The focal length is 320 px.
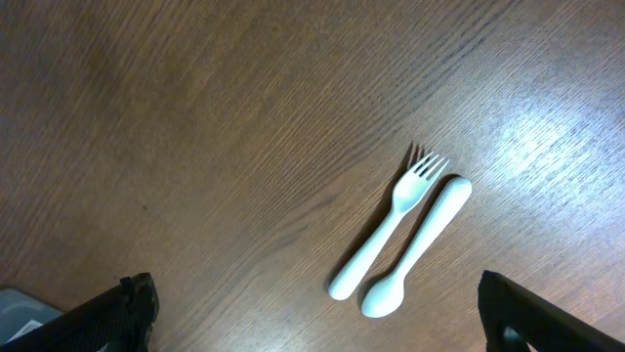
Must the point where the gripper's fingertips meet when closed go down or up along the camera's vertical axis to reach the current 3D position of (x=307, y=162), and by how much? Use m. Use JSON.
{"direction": "up", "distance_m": 0.044}

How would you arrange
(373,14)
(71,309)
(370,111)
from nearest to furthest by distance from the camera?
(373,14) < (370,111) < (71,309)

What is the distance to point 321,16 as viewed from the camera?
216mm

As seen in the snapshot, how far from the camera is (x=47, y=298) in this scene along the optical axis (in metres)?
0.30

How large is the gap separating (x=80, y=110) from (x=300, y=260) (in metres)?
0.21

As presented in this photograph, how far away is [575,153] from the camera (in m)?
0.25

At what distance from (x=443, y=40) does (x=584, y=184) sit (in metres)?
0.17

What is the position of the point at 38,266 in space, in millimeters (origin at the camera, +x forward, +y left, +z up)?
(290, 250, -85)

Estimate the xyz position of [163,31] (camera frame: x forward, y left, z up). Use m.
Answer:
(0.220, 0.102, 0.100)

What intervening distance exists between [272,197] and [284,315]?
0.418 ft

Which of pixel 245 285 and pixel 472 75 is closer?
pixel 472 75

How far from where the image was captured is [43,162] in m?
0.25

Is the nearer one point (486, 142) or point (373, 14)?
point (373, 14)

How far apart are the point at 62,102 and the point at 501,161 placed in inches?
13.54

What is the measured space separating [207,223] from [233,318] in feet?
0.35

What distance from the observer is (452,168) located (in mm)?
255

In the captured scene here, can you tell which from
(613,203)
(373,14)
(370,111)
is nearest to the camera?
(373,14)

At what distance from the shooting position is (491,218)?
271 millimetres

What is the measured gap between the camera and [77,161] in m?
0.25

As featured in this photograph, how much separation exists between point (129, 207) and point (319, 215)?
162 mm

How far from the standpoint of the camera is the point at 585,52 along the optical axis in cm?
22.4

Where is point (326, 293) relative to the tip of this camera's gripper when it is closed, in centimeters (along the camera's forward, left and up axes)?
(20.5, -1.6, -7.8)

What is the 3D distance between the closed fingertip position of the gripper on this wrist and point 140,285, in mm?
48

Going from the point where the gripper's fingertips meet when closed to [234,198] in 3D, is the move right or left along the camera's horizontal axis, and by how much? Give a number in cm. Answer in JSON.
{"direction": "left", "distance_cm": 6.2}

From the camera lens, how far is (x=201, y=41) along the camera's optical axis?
22.2 centimetres

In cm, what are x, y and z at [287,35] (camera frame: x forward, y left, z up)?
(22.1, 1.5, 9.7)

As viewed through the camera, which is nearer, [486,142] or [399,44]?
[399,44]
